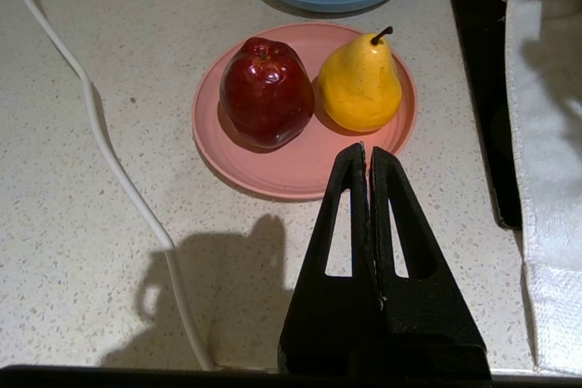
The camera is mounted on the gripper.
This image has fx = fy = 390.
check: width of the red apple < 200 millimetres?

yes

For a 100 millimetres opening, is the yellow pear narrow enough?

yes

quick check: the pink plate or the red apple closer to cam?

red apple

